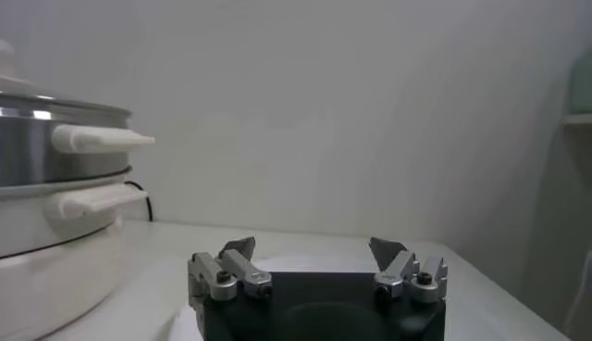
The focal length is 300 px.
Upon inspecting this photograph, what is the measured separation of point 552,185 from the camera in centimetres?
64.4

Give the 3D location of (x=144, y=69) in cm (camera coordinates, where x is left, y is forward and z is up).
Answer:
(32.2, 62.6, 21.1)

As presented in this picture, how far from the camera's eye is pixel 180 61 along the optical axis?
0.62 m

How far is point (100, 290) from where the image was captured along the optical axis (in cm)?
33.1

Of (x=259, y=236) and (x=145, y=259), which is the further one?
(x=259, y=236)

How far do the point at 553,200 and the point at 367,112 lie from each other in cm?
44.8

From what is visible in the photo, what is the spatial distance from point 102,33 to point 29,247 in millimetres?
533

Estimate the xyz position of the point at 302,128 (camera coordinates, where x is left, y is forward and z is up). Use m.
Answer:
(-0.005, 0.631, 0.090)

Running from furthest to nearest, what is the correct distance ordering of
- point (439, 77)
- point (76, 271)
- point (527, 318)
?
point (439, 77), point (527, 318), point (76, 271)

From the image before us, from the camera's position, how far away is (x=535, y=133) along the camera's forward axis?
2.066ft

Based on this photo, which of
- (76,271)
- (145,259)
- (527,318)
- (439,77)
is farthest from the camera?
(439,77)

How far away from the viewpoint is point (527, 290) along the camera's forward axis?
67.6 centimetres

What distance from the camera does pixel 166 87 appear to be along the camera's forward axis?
0.63 metres

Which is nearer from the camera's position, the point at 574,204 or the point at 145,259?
the point at 145,259

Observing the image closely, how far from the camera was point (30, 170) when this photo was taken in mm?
252

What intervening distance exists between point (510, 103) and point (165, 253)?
0.73m

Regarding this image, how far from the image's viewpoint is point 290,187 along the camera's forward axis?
2.128 ft

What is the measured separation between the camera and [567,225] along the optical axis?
2.151 ft

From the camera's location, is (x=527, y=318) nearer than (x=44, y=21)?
Yes

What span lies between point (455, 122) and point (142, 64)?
0.66 m

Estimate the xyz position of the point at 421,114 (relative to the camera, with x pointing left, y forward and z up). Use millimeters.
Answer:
(-252, 626, 119)

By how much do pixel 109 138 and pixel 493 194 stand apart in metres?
0.70

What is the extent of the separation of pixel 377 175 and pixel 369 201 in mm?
58
